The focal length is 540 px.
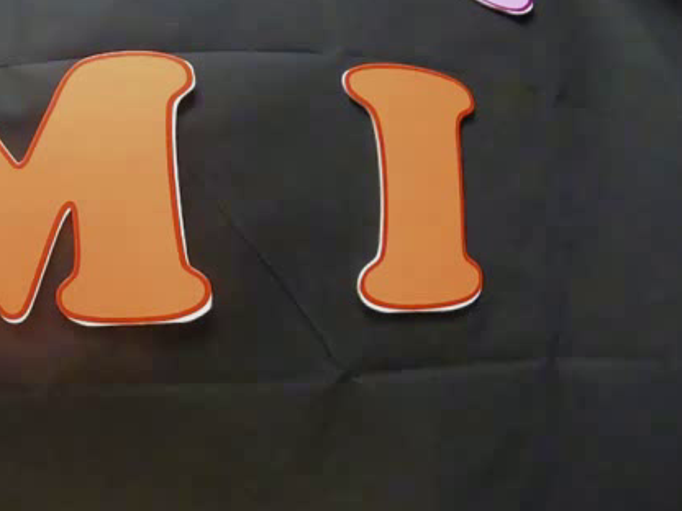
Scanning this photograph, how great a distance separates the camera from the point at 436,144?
0.549 m

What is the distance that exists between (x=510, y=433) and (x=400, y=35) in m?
0.521

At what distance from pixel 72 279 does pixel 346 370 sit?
29.0cm

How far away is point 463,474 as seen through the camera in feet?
1.972

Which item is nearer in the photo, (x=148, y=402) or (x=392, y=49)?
(x=148, y=402)

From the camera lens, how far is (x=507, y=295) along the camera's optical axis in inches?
23.14

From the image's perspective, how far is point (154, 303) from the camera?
45.3 centimetres

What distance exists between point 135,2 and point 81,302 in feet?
1.183

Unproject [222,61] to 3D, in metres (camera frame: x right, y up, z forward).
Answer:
(-0.093, 0.217, 0.483)

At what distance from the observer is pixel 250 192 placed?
1.587ft

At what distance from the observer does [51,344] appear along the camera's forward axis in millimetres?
429

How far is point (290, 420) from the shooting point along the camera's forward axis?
0.517 m

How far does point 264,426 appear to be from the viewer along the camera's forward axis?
509 millimetres

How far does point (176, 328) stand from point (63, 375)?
12.5 cm

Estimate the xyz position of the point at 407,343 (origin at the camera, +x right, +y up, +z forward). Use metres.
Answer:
(0.073, -0.097, 0.549)

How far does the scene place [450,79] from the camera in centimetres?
56.6

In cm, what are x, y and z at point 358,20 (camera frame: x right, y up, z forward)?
(5.3, 29.0, 54.0)

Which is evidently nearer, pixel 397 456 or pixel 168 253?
pixel 168 253

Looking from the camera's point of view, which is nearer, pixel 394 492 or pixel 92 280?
pixel 92 280

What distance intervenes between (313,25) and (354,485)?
56.2cm

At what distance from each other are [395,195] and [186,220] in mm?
212
